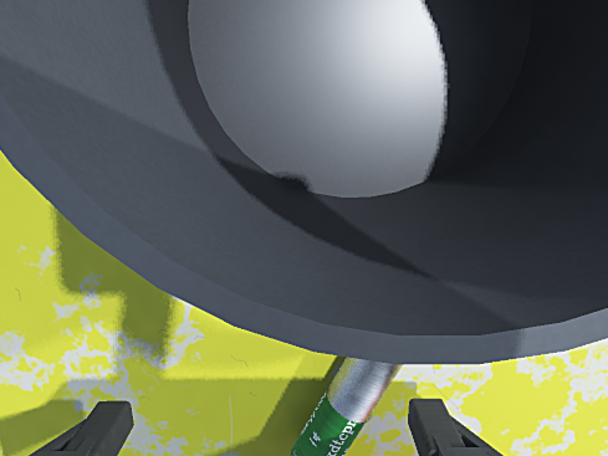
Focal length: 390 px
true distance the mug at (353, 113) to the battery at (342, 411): 82 millimeters
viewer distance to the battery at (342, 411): 111 millimeters
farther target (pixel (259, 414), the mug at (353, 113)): pixel (259, 414)
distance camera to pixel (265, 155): 103 millimeters
